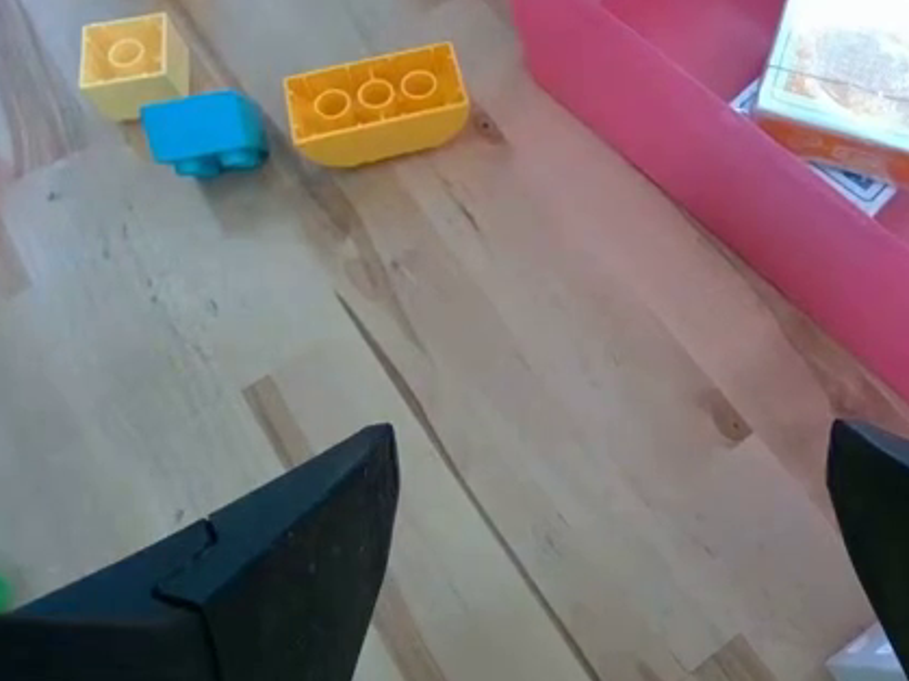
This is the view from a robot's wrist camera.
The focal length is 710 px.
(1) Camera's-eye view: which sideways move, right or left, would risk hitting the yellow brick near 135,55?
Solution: left
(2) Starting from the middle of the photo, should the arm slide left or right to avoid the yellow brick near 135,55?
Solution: right
